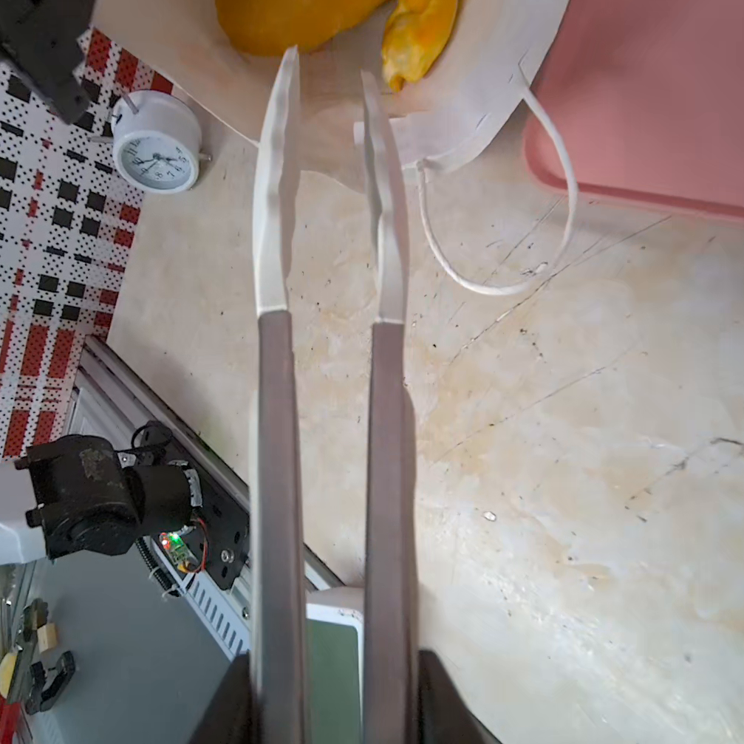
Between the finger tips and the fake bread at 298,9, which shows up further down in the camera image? In the camera image, the finger tips appear further down.
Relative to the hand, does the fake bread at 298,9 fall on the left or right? To reach the fake bread at 298,9, the hand has to go left.
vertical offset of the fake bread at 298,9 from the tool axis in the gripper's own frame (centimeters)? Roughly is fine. The TCP, moving up or down in the end effector's frame to center on the fake bread at 298,9, needs to go 14 centimeters up.
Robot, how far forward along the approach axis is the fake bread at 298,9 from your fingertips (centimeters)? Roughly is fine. In the pointing direction, the distance still to close between the jaws and the fake bread at 298,9 is 26 centimeters.
